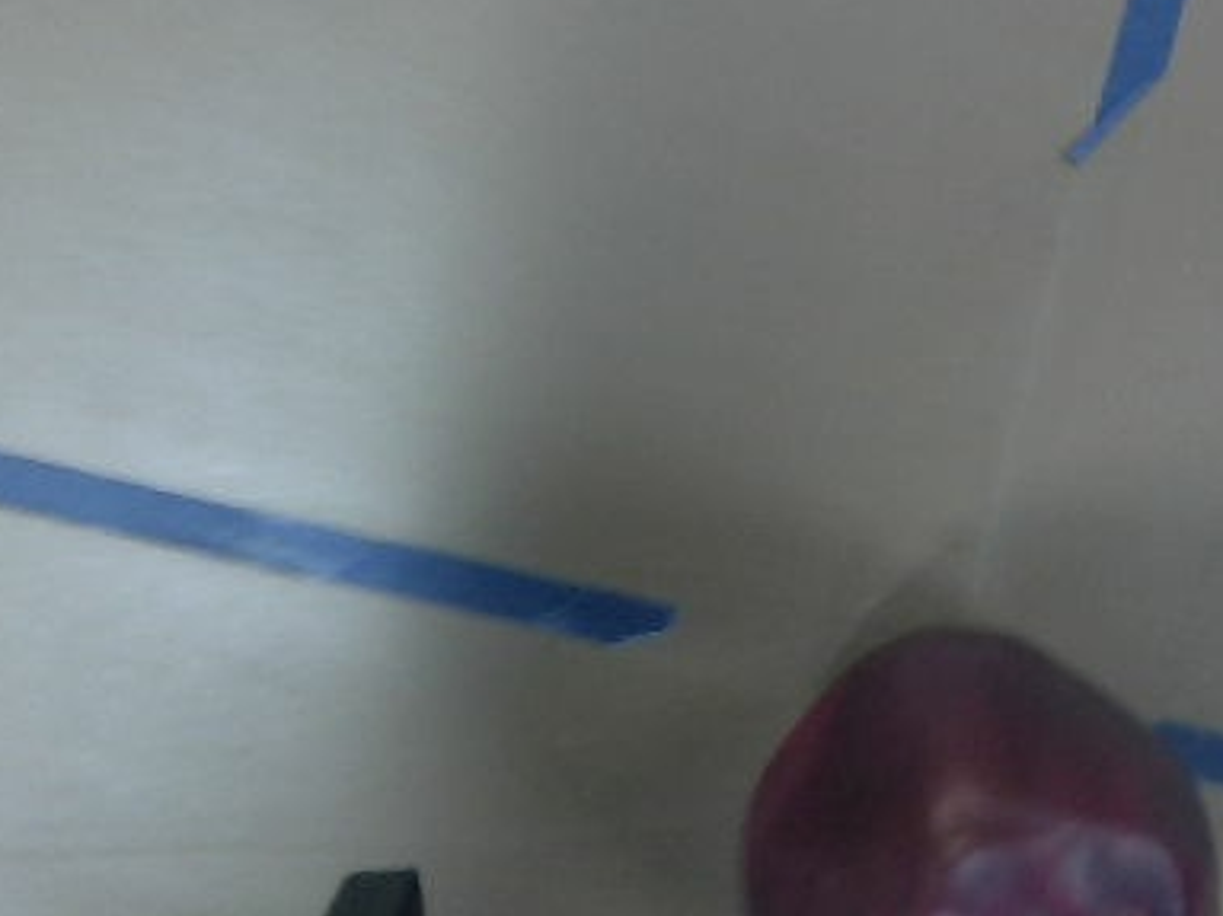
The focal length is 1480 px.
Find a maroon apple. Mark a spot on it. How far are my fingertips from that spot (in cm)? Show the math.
Where the fingertips would meet: pixel (867, 894), depth ≈ 16.0 cm
Maroon apple: pixel (981, 882), depth ≈ 19.8 cm
Forward = object depth - fingertip depth = 19.8 - 16.0 = 3.8 cm
Right of the fingertips ≈ 1.8 cm
Down from the fingertips ≈ 1.2 cm
Total distance = sqrt(forward^2 + right^2 + down^2) = sqrt(3.8^2 + 1.8^2 + 1.2^2) = 4.4 cm
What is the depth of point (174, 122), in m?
0.26
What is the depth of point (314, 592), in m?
0.27
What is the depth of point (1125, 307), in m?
0.26
